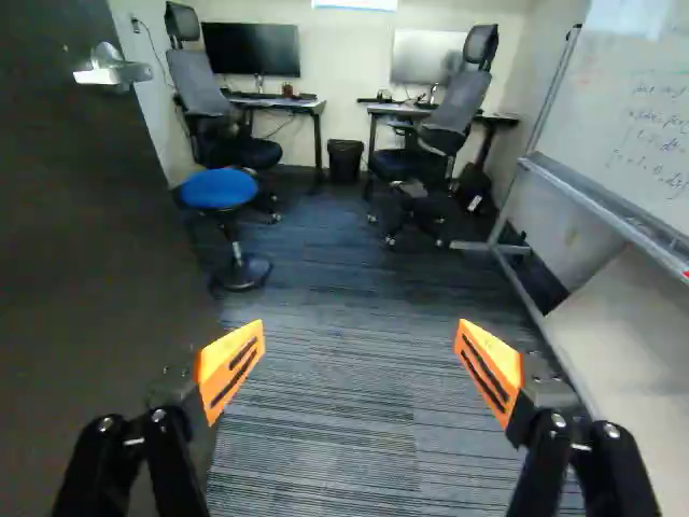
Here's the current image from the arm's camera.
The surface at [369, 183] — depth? The surface at [369, 183] sits about 273.7 cm away.
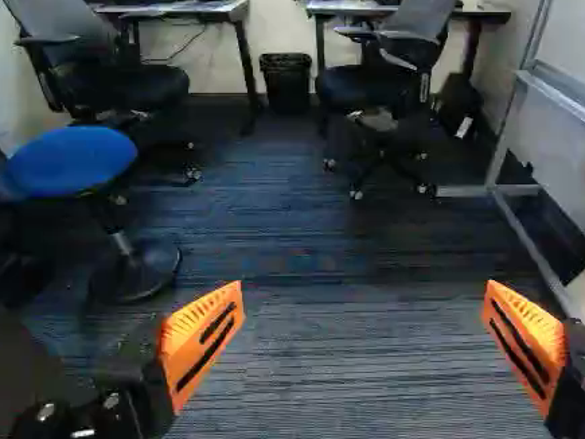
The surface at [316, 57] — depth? The surface at [316, 57] sits about 255.4 cm away.
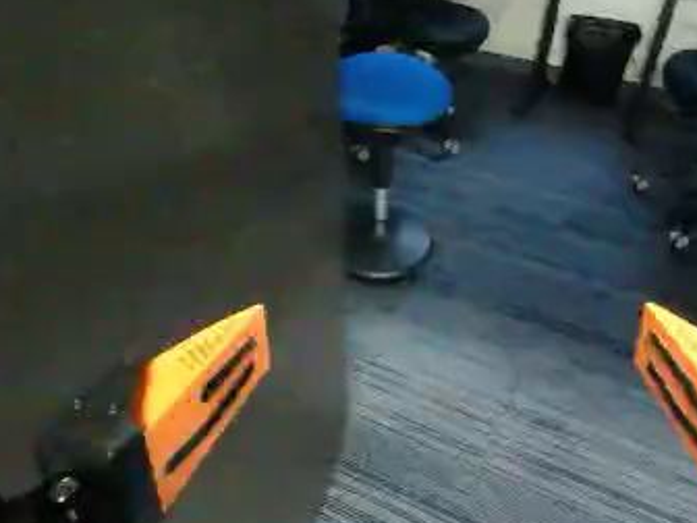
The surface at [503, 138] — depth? The surface at [503, 138] sits about 216.5 cm away.
